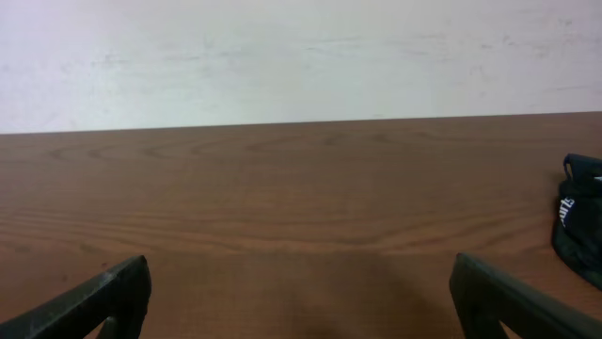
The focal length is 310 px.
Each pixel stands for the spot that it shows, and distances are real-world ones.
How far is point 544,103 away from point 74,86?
3.001ft

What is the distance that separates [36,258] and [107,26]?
41.5 centimetres

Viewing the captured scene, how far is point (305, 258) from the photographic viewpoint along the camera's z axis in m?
0.322

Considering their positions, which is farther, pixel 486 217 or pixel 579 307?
pixel 486 217

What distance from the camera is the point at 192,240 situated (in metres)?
0.356

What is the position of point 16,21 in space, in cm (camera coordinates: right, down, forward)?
(-51.7, -26.9, 55.7)

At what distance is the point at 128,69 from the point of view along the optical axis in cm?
58.6

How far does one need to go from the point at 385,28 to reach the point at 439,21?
8.9 centimetres

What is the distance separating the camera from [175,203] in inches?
16.52

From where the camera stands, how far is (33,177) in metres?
0.508

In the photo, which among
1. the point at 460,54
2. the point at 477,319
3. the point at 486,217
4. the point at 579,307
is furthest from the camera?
the point at 460,54

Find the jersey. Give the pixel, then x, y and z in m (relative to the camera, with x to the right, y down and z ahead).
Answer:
(585, 224), at (0.274, 0.054, 0.288)

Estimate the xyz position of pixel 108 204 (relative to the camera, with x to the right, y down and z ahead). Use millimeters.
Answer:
(-268, 52, 428)

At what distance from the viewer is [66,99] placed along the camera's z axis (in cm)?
63.0

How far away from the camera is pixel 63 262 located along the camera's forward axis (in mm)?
340

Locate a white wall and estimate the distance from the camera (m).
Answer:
[301, 56], 0.552 m

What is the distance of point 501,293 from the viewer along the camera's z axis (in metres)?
0.071

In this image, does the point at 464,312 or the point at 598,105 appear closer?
the point at 464,312

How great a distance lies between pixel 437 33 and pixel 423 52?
36 mm
